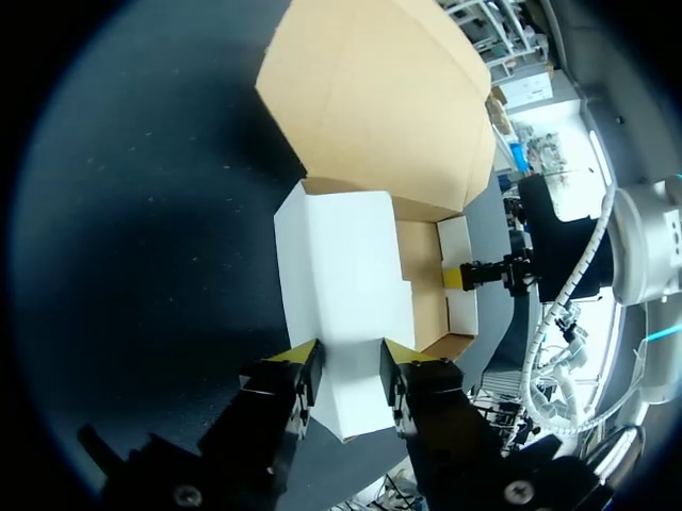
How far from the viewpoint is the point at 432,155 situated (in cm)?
14.9

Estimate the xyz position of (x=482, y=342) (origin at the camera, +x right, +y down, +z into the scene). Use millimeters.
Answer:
(238, 143, 340)

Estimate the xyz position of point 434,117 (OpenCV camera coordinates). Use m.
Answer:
(0.060, -0.106, 0.130)

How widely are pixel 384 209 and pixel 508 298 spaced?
0.57m

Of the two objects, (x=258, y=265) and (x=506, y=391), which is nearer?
(x=258, y=265)

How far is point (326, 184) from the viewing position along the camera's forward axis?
0.11 metres

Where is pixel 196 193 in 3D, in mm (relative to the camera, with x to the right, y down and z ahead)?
(-88, -40, 102)

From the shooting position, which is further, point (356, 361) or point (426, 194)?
point (426, 194)

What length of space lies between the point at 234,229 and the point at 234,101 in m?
0.10

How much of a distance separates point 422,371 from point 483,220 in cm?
40.6

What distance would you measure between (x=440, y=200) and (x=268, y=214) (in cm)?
14.5

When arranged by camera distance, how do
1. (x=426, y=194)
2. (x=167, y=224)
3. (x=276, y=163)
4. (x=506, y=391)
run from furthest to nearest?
1. (x=506, y=391)
2. (x=426, y=194)
3. (x=276, y=163)
4. (x=167, y=224)

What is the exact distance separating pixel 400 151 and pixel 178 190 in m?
0.14

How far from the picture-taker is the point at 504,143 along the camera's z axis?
1079mm

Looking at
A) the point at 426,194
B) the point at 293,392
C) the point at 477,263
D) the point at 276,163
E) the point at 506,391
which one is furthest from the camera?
the point at 506,391

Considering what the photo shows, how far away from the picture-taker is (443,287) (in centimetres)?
24.9

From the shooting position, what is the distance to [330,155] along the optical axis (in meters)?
0.10

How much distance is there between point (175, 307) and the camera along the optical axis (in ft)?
0.30

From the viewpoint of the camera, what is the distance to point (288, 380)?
72 millimetres

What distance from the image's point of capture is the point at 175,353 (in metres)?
0.09

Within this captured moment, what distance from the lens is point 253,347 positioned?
117 millimetres

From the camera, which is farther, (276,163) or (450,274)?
(450,274)

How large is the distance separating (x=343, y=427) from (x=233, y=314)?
0.289 ft
